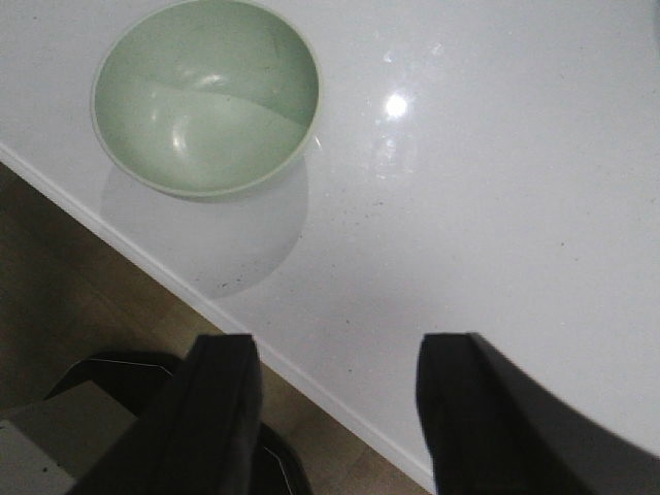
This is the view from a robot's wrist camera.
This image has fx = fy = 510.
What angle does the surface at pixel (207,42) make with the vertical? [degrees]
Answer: Roughly 19°.
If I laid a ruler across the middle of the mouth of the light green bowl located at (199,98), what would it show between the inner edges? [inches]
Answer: Roughly 4.9in.
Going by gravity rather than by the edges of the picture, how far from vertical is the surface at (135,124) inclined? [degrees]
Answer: Roughly 28°.
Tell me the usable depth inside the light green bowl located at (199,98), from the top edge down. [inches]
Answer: Roughly 2.1in.
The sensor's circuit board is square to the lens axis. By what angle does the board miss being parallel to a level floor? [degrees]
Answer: Roughly 17°.
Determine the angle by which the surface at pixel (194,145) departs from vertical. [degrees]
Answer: Roughly 84°.
